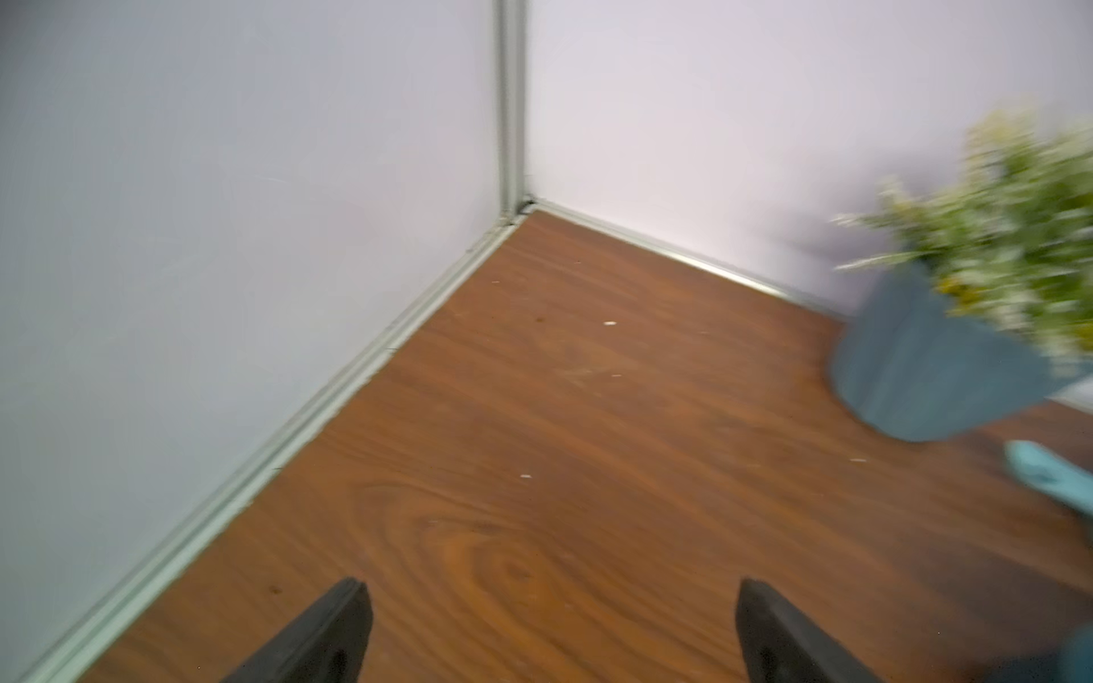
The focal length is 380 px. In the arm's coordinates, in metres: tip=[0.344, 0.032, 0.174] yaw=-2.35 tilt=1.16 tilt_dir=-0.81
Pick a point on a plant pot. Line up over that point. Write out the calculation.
Plant pot: at (928, 373)
Spot straight below the gripper: (525, 650)
Offset right in the picture: about 0.278 m
Offset up in the picture: about 0.147 m
Picture right, in the arm's axes = (cos(yaw), sin(yaw)) = (cos(-2.35), sin(-2.35)) = (-0.703, -0.711)
Picture up, in the arm's axes = (-sin(yaw), cos(yaw)) = (0.711, -0.703)
Move = offset right * picture right + offset up * picture up = 0.278 * (-0.703, -0.711) + 0.147 * (0.711, -0.703) = (-0.091, -0.301) m
New position = tip + move = (0.344, 0.032) + (-0.091, -0.301) = (0.253, -0.269) m
Distance to move = sqrt((-0.091)^2 + (-0.301)^2) = 0.314 m
Already lined up (within 0.02 m)? 0.314 >= 0.02, so no
